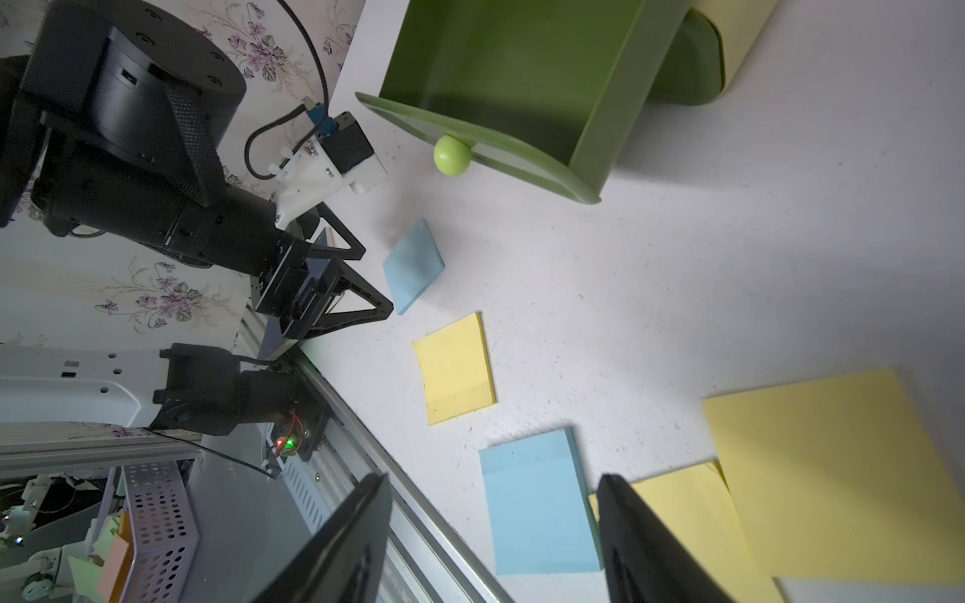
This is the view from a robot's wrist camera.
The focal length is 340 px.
Q: Measured against the yellow sticky note seen at <849, 505>, does the light blue sticky note seen at <541, 513> sit left or right in the frame?
A: left
Q: Is the yellow sticky note seen at <849, 505> closer to the camera or farther from it than the light blue sticky note seen at <541, 513>?
A: closer
